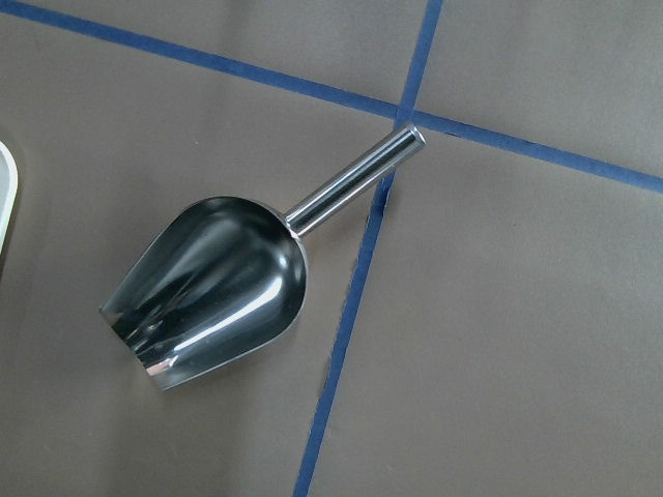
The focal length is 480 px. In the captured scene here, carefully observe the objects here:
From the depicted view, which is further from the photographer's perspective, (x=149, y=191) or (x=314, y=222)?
(x=149, y=191)

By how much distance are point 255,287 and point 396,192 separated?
11.6cm

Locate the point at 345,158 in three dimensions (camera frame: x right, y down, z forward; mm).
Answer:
(9, -61, 330)

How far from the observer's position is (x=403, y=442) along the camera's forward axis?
339 millimetres

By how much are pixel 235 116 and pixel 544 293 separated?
0.247m

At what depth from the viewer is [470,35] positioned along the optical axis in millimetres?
328

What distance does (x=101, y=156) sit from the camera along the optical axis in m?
0.328

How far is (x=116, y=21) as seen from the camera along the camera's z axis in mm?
325

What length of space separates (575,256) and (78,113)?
1.172 feet

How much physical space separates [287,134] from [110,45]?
0.134 meters

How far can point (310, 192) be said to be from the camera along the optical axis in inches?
13.03

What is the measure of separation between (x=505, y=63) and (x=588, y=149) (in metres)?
0.083

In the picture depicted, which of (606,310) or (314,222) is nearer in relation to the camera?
(314,222)

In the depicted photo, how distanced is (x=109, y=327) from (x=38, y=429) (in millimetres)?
88

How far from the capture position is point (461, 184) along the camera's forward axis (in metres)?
0.332

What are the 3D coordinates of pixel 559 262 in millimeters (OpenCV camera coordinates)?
(159, 11, 335)

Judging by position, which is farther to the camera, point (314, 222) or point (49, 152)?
point (49, 152)

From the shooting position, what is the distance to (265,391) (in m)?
0.336

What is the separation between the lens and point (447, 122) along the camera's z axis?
0.330 m

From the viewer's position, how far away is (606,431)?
0.340 metres

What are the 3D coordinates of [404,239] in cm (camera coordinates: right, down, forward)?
(5.0, -0.5, 33.3)
